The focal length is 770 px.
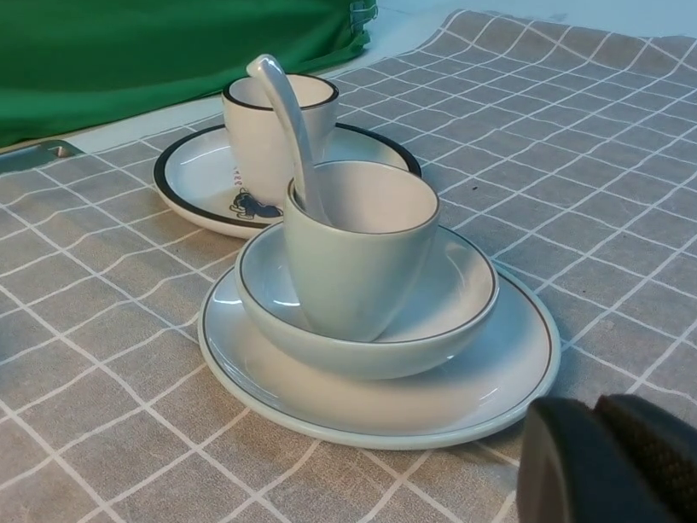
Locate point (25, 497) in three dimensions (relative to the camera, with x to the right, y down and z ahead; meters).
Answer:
(-0.133, 0.097, 0.310)

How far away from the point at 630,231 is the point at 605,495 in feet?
1.558

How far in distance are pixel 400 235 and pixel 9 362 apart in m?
0.210

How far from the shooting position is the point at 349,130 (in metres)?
0.616

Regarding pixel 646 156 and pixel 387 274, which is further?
pixel 646 156

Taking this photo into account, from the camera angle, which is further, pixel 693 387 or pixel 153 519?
pixel 693 387

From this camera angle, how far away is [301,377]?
36.5cm

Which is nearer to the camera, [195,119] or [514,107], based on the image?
[195,119]

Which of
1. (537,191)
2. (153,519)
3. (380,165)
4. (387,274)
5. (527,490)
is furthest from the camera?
(537,191)

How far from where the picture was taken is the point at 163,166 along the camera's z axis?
541mm

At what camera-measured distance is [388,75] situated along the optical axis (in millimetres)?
808

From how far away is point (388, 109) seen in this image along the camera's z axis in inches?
28.51

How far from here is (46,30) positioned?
0.607 meters

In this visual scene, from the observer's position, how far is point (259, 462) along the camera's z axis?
335mm

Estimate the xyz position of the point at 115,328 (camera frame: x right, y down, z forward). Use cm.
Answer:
(-12.6, 3.7, 40.9)

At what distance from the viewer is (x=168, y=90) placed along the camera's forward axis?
0.707 metres

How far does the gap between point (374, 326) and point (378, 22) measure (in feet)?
2.276

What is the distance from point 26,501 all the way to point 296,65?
570 mm

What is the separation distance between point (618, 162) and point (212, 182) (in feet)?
1.070

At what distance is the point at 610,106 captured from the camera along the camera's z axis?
2.465ft

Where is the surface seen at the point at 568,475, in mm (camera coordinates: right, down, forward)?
(26, 26, 96)

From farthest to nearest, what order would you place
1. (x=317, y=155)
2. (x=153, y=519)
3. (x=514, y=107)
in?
(x=514, y=107)
(x=317, y=155)
(x=153, y=519)

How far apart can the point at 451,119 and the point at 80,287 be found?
39.2 cm
